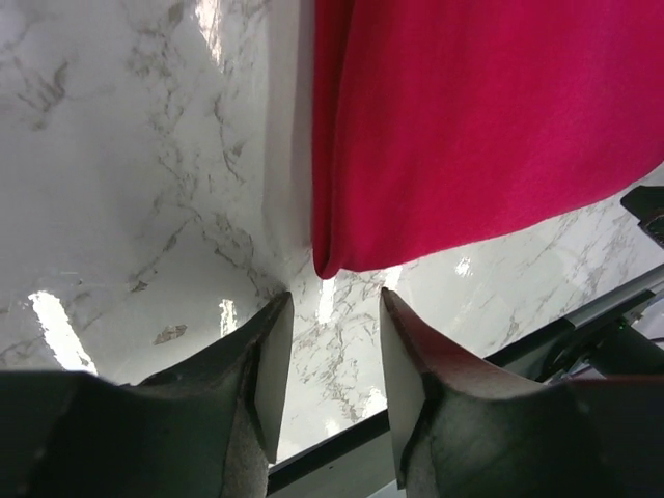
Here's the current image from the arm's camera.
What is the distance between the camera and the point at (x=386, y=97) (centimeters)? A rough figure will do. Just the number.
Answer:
11
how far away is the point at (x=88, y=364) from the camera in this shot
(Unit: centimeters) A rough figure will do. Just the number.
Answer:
12
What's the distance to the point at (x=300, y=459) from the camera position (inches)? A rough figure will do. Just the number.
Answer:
10
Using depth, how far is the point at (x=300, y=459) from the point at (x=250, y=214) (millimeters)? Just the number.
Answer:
205
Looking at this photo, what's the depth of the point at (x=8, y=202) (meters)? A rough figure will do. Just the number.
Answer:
0.09
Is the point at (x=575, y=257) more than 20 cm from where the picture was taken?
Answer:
yep
